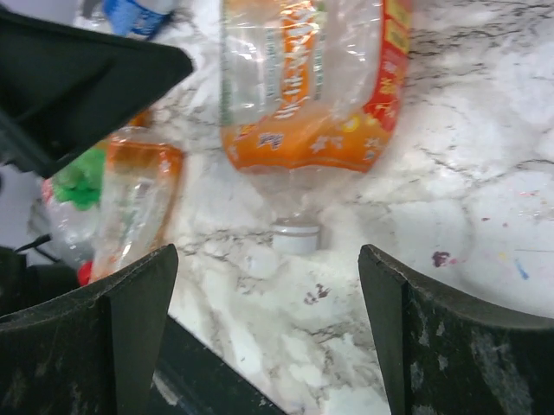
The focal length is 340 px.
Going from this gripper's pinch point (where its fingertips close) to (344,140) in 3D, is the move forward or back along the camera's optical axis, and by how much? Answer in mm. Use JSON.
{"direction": "forward", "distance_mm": 31}

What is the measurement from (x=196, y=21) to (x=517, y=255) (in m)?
0.34

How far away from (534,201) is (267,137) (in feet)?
0.45

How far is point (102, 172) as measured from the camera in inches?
14.60

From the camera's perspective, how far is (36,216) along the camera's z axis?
24.56 inches

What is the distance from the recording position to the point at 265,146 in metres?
0.20

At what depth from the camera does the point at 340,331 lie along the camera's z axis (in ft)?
0.71

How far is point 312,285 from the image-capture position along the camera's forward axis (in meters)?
0.23

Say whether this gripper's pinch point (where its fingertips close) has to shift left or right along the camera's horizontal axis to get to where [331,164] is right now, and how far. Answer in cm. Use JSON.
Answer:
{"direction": "right", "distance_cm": 3.5}

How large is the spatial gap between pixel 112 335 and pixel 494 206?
0.576 feet

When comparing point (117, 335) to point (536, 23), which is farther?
point (536, 23)

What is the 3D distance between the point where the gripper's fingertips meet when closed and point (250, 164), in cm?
7.8

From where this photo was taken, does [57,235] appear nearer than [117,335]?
No

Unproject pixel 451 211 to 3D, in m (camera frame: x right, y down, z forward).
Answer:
(0.092, 0.001, 0.181)

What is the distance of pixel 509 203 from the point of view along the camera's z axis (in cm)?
16.4

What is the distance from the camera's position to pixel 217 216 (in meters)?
0.30

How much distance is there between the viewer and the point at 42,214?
1.984ft

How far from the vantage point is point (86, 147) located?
15.1 centimetres

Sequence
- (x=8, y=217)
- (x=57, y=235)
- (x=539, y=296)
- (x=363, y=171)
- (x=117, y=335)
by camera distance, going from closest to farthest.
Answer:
(x=117, y=335) → (x=539, y=296) → (x=363, y=171) → (x=57, y=235) → (x=8, y=217)

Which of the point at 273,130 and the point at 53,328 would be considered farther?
the point at 273,130

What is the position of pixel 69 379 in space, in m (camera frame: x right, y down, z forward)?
(-0.047, 0.038, 0.075)

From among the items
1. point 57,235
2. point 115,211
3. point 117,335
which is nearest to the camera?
point 117,335

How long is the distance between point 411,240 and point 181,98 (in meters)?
0.27

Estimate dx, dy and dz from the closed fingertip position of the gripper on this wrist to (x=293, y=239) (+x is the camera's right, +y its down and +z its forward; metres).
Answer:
(0.014, -0.001, 0.064)

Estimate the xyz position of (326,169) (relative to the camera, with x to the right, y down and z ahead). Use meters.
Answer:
(0.032, -0.027, 0.232)

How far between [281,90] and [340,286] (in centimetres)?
12.9

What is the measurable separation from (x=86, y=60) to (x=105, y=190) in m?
0.23
